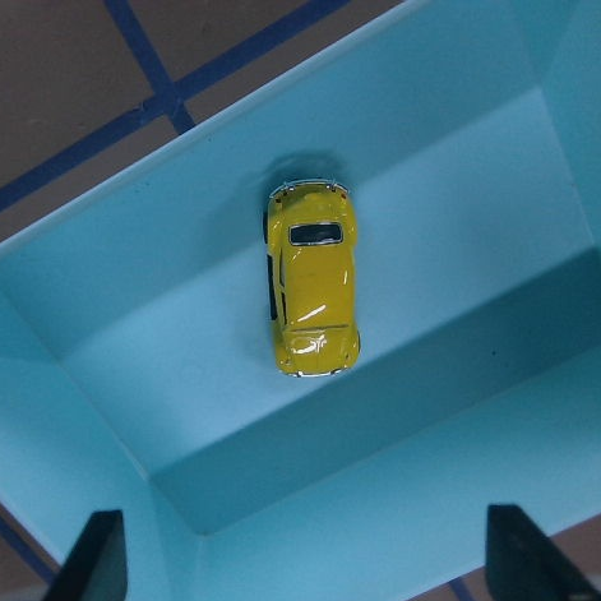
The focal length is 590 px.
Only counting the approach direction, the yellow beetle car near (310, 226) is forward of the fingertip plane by 14 centimeters.
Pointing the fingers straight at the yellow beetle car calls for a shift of 1 centimeter to the right and 8 centimeters up.
